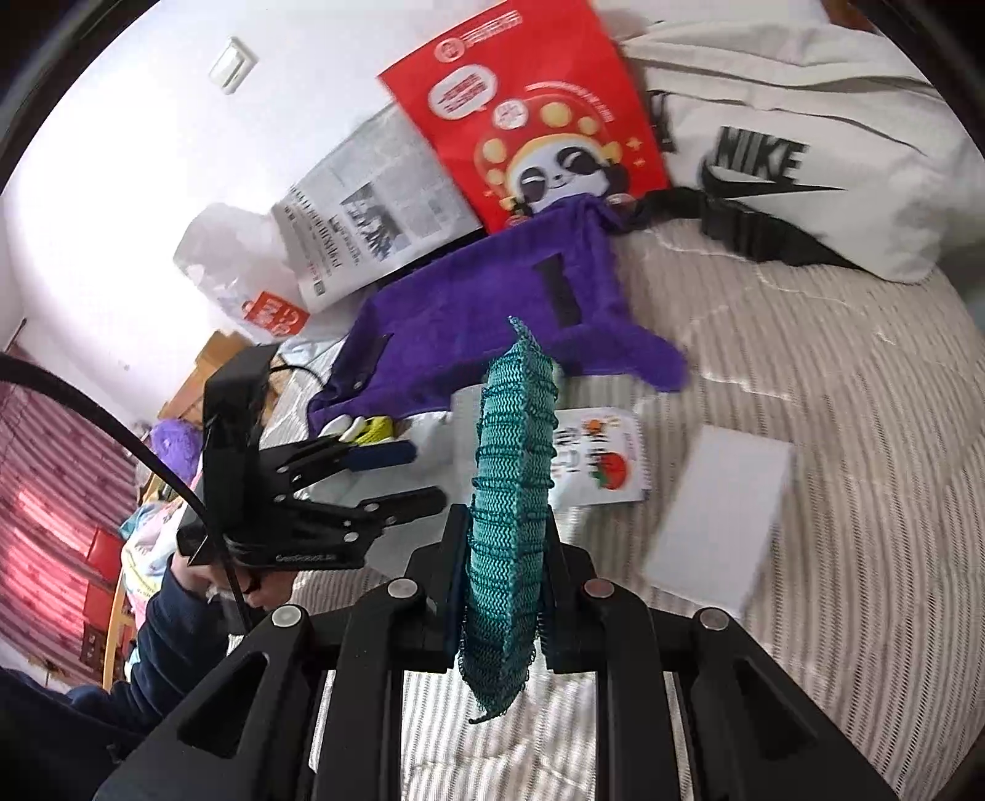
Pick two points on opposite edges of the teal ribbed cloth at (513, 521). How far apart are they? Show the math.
Physical size ≈ 1.5 cm
Endpoints: (472, 517), (545, 524)
Size in the image = sqrt((545 - 472)^2 + (524 - 517)^2) = 73 px
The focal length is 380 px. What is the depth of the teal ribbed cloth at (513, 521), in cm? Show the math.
Depth = focal length * physical size / size in the image = 380 * 1.5 / 73 = 7.8 cm
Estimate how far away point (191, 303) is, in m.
0.822
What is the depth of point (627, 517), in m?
0.195
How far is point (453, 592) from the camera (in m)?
0.076
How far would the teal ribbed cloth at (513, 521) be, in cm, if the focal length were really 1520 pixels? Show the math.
Depth = focal length * physical size / size in the image = 1520 * 1.5 / 73 = 31.2 cm
